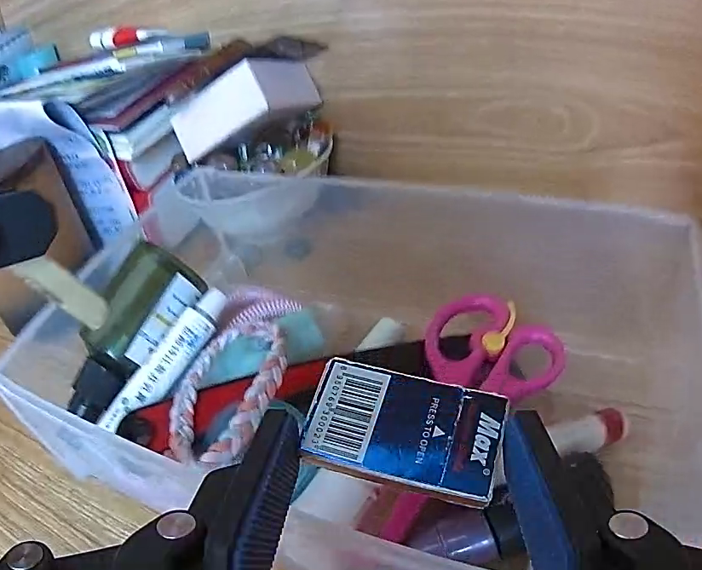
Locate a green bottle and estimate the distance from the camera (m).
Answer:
(135, 290), 0.214 m

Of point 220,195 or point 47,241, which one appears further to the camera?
point 220,195

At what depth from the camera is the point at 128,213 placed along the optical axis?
0.34 meters

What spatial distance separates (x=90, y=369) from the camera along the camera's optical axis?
210mm

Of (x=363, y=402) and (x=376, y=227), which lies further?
(x=376, y=227)

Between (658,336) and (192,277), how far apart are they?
0.21m

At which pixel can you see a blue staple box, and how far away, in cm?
[404,434], 11.9 cm

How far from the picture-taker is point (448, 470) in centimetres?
11.3

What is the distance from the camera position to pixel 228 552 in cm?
7.4

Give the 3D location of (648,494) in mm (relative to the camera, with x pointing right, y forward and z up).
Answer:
(116, 172, -83)

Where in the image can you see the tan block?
[71,290]

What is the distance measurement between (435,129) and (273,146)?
107mm

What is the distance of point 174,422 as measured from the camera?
0.592ft

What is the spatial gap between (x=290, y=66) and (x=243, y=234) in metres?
0.12

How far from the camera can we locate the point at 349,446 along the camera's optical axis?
0.390 feet

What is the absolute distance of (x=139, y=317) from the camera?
208mm

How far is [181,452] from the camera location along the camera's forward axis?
173mm

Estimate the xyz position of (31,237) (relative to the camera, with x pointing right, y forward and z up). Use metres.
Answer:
(-0.088, 0.125, 0.013)

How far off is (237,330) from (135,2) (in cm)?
31.5

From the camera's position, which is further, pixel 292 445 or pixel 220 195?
pixel 220 195

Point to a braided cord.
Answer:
(229, 405)
